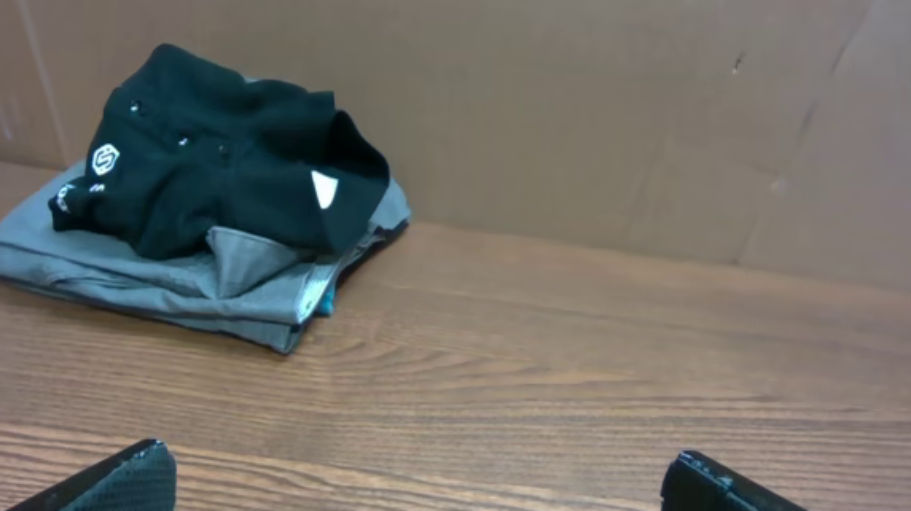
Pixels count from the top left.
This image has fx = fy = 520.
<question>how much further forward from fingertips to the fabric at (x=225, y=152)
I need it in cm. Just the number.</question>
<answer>36.1</answer>
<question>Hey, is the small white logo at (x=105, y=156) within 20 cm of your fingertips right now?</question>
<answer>No.</answer>
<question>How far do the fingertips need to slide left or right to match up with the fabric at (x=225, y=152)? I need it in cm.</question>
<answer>left: 16.4</answer>
